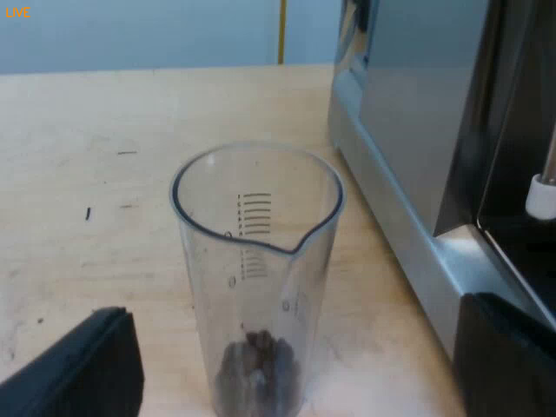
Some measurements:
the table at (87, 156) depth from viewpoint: 0.370 metres.
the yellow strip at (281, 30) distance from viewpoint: 0.933 metres.
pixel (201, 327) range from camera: 0.184 metres.
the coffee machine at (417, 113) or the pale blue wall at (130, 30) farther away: The pale blue wall.
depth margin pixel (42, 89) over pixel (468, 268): 0.222 metres.
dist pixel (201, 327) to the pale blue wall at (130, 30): 0.816 metres.
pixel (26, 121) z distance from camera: 0.404 metres.
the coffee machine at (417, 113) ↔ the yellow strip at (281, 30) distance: 0.745 metres.
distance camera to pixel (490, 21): 0.190 metres.
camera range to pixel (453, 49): 0.212 metres.
